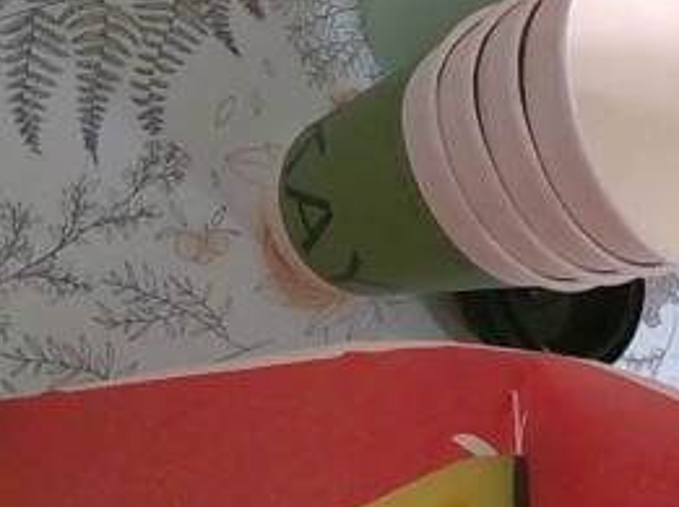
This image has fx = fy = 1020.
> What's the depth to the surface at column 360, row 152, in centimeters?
About 30.6 centimeters from the camera.
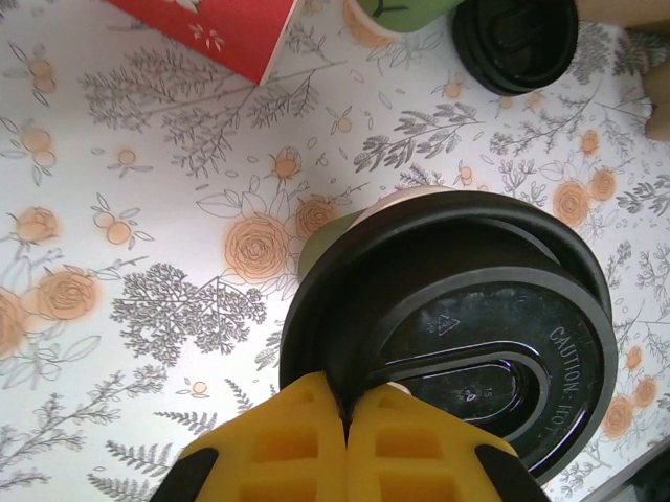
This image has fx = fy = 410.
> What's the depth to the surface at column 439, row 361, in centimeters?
About 9.0 centimeters from the camera.
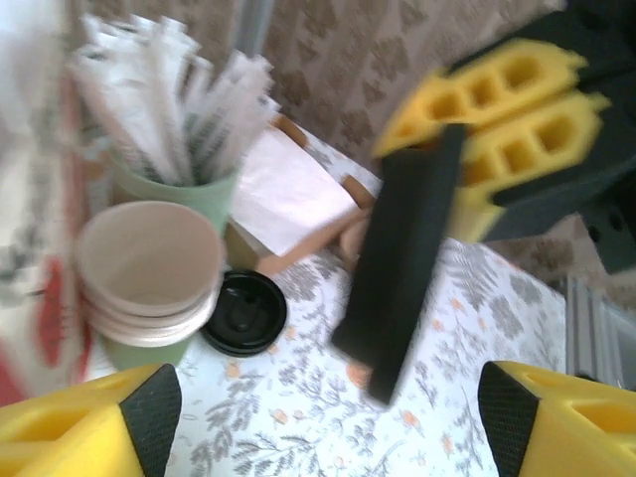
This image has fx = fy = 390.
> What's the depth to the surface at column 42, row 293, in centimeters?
About 14.7 centimeters from the camera.
